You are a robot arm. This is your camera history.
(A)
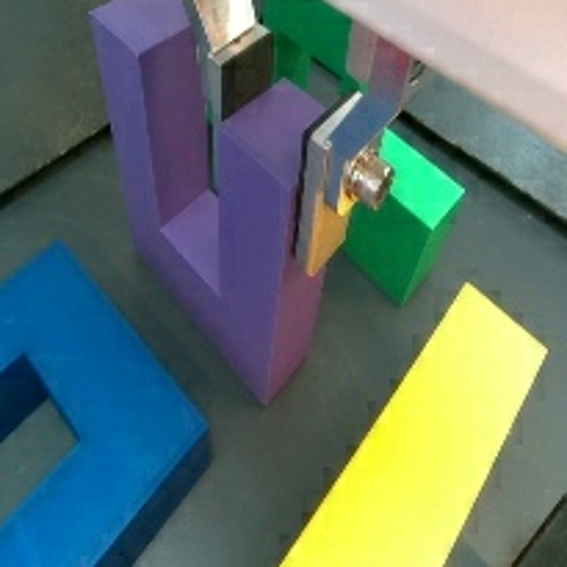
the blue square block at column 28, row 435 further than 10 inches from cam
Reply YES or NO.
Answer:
NO
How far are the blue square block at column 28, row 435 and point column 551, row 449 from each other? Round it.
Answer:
~9 inches
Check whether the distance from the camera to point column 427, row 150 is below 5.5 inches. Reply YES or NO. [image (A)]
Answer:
NO
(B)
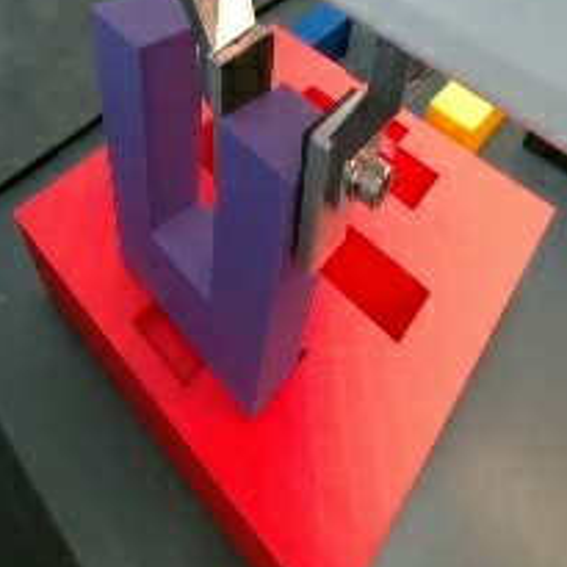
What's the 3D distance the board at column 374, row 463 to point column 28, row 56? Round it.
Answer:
~13 inches
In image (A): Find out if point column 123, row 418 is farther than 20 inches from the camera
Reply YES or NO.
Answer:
NO
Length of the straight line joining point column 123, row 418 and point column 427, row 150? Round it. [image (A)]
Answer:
~9 inches
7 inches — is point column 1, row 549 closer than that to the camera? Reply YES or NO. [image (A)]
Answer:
YES
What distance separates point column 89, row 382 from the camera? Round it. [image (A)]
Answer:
6 inches from the camera.
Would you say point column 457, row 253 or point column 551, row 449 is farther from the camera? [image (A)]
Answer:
Looks like point column 457, row 253.
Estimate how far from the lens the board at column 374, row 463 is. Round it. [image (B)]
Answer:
It's about 7 inches away.
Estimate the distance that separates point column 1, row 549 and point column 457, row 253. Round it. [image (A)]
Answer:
10 inches or so.
